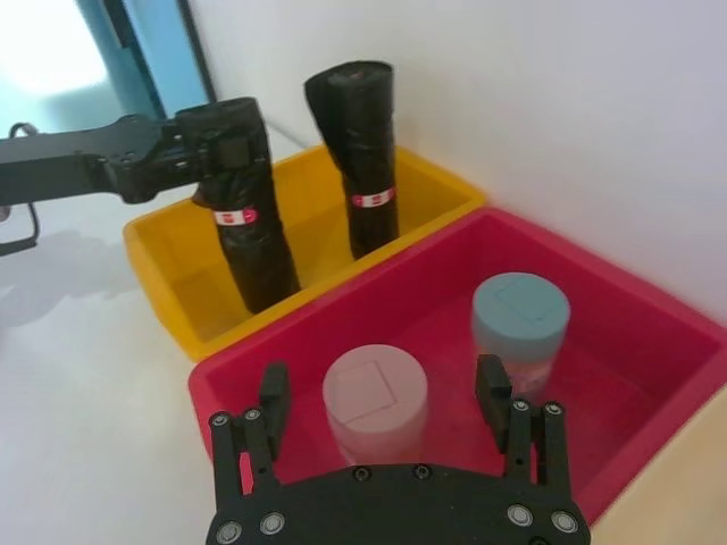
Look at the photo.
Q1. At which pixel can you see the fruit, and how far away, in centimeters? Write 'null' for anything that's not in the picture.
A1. null

Q2. What's the z-distance of pixel 30,267 from the camera (centimeters)?
A2. roughly 44 cm

